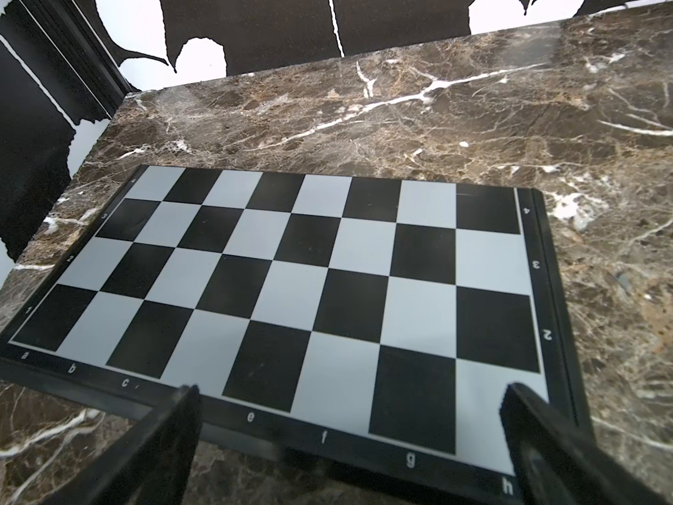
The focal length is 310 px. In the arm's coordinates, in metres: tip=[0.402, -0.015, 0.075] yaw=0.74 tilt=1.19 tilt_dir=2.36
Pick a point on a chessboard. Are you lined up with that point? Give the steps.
Chessboard: pixel (293, 288)
Where the gripper would land if lowered vertically: (356, 420)
Error right in the picture ≈ -0.029 m
Error up in the picture ≈ 0.055 m
Picture right, in the arm's axes = (cos(yaw), sin(yaw)) = (cos(0.74), sin(0.74)) = (0.738, 0.674)
Picture up, in the arm's axes = (-sin(yaw), cos(yaw)) = (-0.674, 0.738)
Move = error right × picture right + error up × picture up = -0.029 × (0.738, 0.674) + 0.055 × (-0.674, 0.738) = (-0.058, 0.021) m
Target = tip + move = (0.402, -0.015) + (-0.058, 0.021) = (0.344, 0.006) m
Length of the move = √((-0.058)² + 0.021²) = 0.062 m
Lined up (within 0.02 m)? 0.062 ≥ 0.02, so no
